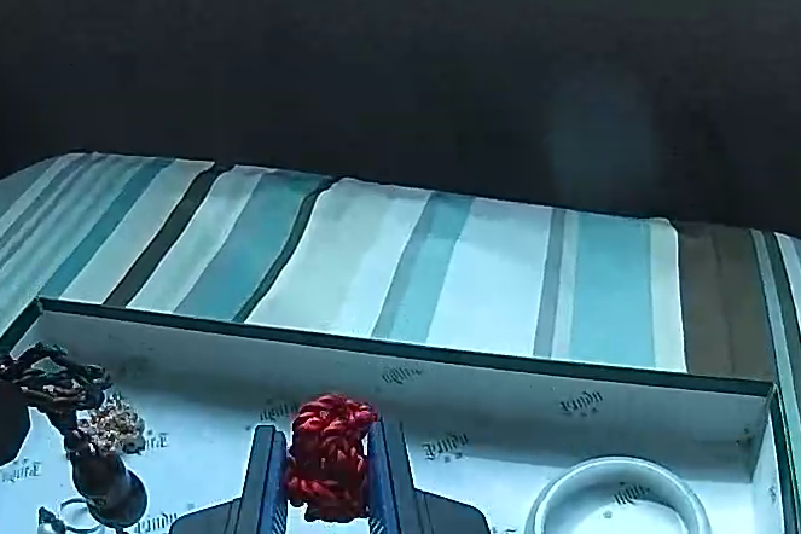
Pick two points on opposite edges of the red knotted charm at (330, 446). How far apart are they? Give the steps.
Real size ≈ 2.2 cm
Endpoints: (323, 520), (336, 394)
Apparent size = √((336 − 323)² + (520 − 394)²) = 127 px
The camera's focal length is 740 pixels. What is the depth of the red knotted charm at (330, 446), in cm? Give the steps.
Distance = focal length × real size ÷ apparent size = 740 × 2.2 ÷ 127 = 12.8 cm
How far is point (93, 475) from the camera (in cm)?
16.8
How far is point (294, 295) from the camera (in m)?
0.38
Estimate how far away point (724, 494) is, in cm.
24.5
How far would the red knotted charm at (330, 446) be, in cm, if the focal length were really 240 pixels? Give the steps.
Distance = focal length × real size ÷ apparent size = 240 × 2.2 ÷ 127 = 4.2 cm
